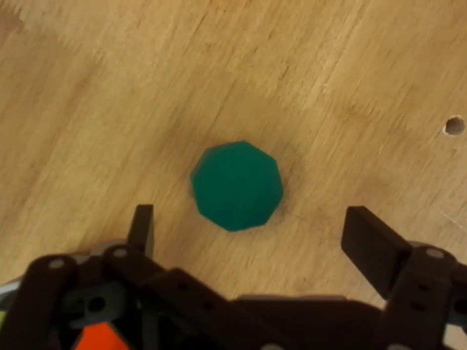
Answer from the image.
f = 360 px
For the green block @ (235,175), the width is four centimetres.
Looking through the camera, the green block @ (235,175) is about seventeen centimetres away.
